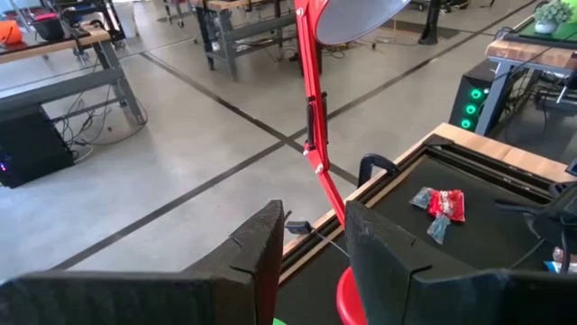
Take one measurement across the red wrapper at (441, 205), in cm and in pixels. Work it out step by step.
Real size ≈ 7.2 cm
Endpoints: (428, 205), (463, 205)
Size in the image = 463 - 428 = 35 px
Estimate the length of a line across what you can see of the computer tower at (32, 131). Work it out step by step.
Real size ≈ 58.1 cm
Endpoints: (30, 105), (37, 177)
Size in the image = sqrt((37 - 30)^2 + (177 - 105)^2) = 72 px
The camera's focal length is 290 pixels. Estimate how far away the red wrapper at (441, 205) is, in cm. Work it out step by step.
Depth = focal length * real size / size in the image = 290 * 7.2 / 35 = 59.7 cm
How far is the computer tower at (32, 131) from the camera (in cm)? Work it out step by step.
Depth = focal length * real size / size in the image = 290 * 58.1 / 72 = 234.0 cm
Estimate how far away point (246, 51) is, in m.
3.60
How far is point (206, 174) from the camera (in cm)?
219.4
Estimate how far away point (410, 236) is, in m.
0.08
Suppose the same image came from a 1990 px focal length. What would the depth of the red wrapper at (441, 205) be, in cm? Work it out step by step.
Depth = focal length * real size / size in the image = 1990 * 7.2 / 35 = 409.4 cm
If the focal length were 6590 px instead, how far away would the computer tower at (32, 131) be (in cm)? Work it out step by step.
Depth = focal length * real size / size in the image = 6590 * 58.1 / 72 = 5317.8 cm
